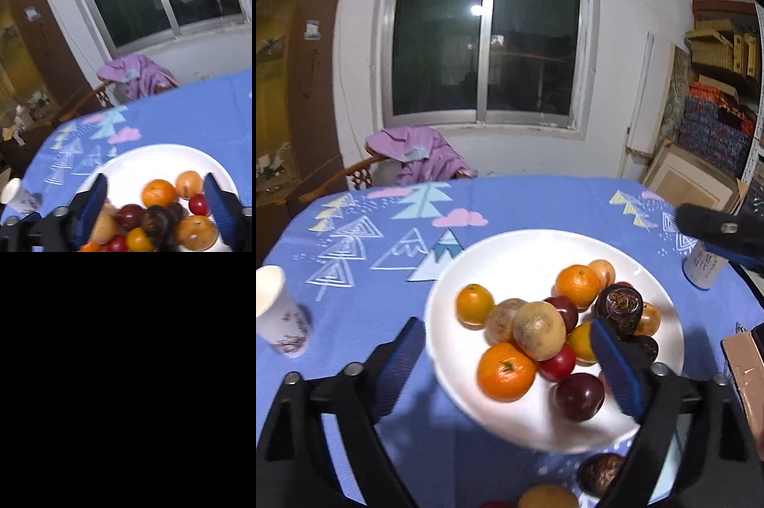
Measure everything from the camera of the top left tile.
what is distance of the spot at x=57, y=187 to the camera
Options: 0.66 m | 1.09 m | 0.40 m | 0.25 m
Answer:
0.40 m
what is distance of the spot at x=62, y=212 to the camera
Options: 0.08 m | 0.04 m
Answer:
0.08 m
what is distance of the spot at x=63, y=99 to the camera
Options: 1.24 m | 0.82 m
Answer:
1.24 m
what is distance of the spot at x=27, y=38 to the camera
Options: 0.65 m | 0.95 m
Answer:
0.95 m
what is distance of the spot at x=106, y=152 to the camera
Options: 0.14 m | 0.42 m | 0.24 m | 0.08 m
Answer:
0.42 m
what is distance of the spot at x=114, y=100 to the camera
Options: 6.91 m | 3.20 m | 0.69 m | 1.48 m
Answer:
1.48 m
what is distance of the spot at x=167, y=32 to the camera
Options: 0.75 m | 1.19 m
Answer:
1.19 m
